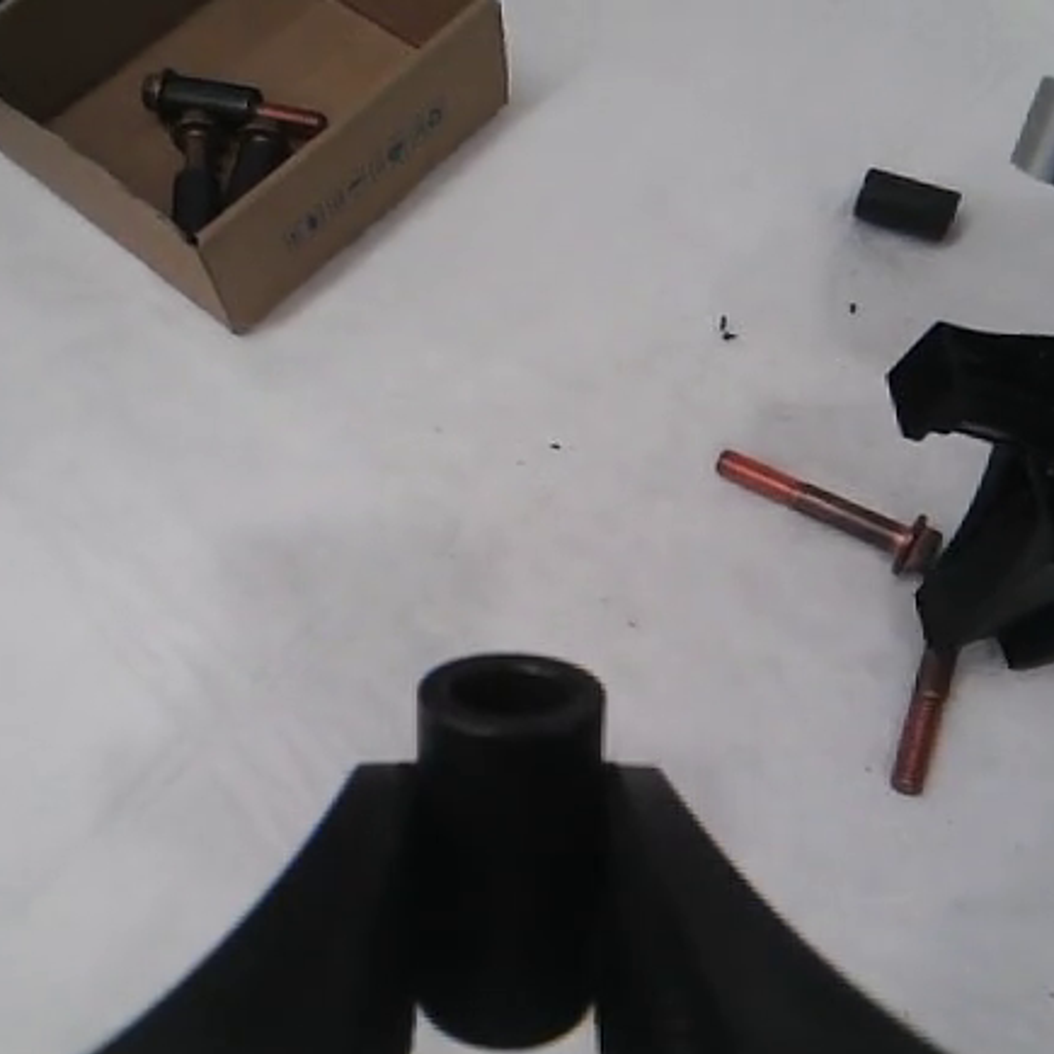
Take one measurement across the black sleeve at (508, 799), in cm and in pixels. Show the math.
Physical span ≈ 3.6 cm
Opposite edges: (508, 655), (508, 1047)
Apparent span = 1047 - 655 = 392 px
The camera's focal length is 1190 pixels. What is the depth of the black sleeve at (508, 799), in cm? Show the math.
Depth = focal length · physical span / apparent span = 1190 · 3.6 / 392 = 10.9 cm
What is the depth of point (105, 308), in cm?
45.2
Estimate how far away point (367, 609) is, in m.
0.387
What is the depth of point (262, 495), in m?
0.410
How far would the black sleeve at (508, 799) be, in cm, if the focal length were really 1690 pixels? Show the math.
Depth = focal length · physical span / apparent span = 1690 · 3.6 / 392 = 15.5 cm
